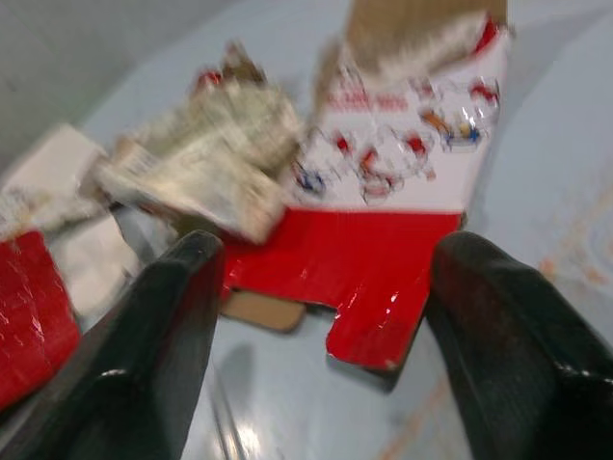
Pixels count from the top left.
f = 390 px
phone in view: NO.
pixel of the red-and-white carton: (384, 259)
